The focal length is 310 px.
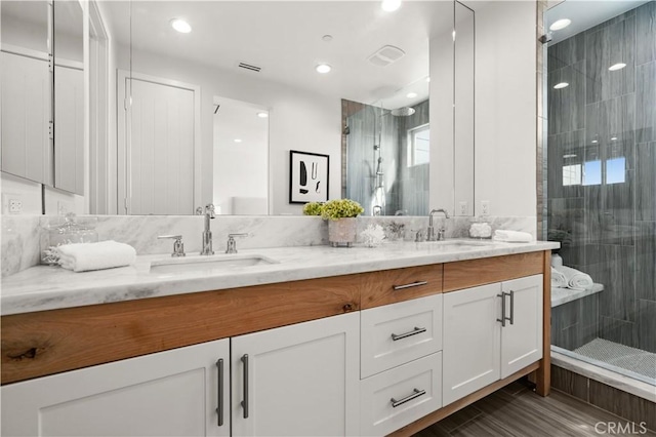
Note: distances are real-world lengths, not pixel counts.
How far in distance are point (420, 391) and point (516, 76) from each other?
208 cm

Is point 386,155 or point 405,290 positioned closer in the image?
point 405,290

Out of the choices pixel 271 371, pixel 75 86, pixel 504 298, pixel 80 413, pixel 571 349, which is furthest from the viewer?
pixel 571 349

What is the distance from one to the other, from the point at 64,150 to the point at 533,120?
247cm

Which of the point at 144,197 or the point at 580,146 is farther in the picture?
the point at 580,146

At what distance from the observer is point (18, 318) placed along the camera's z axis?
2.00 feet

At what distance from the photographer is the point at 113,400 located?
0.69 metres

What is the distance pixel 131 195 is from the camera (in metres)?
1.30

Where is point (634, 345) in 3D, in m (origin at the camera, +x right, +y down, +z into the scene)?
(2.00, 0.82, 2.02)

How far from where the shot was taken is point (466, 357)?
139 cm

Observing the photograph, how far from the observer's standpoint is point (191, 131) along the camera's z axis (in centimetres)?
142

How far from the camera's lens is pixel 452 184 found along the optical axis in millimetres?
2297

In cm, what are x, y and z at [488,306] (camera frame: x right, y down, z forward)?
(77, 42, 149)

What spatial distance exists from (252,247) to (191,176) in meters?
0.42

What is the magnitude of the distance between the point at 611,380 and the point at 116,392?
224cm

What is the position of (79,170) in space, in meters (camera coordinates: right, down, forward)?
(-0.94, -0.18, 1.18)

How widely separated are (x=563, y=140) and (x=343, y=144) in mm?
1619

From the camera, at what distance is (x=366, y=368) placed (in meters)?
1.07

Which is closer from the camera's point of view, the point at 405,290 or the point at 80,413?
the point at 80,413

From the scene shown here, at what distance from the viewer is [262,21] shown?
5.15 feet

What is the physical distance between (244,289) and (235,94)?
3.50ft

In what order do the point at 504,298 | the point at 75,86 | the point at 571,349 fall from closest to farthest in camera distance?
1. the point at 75,86
2. the point at 504,298
3. the point at 571,349

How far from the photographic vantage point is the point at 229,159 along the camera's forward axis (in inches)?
58.9
